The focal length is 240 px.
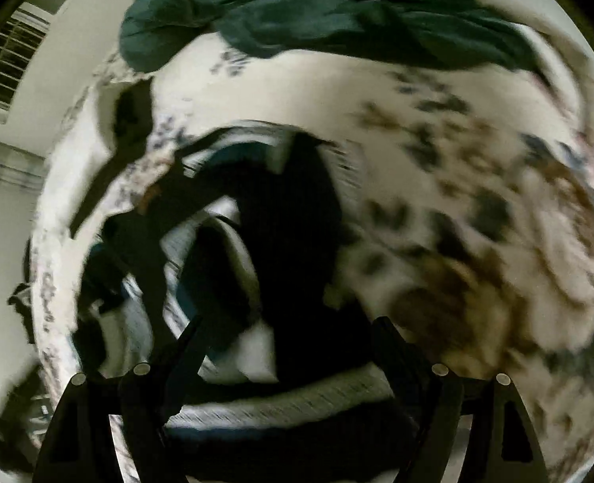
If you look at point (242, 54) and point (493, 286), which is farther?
point (242, 54)

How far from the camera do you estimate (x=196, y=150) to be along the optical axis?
0.878 feet

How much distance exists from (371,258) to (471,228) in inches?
3.89

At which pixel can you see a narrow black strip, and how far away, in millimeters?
(121, 127), 317 millimeters

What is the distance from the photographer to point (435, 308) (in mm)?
177

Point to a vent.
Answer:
(3, 64)

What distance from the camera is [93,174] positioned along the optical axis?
29.7 centimetres

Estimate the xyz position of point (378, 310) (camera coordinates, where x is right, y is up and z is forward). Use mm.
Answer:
(68, -57, 192)

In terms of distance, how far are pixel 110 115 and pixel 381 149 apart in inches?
17.68

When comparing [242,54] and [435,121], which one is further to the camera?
[242,54]

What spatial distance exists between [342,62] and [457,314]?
0.973 feet

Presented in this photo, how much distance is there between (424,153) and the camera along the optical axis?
19.9cm

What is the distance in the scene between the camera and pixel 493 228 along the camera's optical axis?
6.68 inches

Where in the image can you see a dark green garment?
(331,20)

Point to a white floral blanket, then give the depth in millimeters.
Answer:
(469, 206), 180 millimeters

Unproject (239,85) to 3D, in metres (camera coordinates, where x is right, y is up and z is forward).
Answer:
(-0.075, 0.211, 0.278)

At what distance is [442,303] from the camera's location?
0.18 m

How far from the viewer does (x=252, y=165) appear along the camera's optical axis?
23.4 cm

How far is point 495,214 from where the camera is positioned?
0.17 metres

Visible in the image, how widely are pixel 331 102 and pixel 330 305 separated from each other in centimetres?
20.7
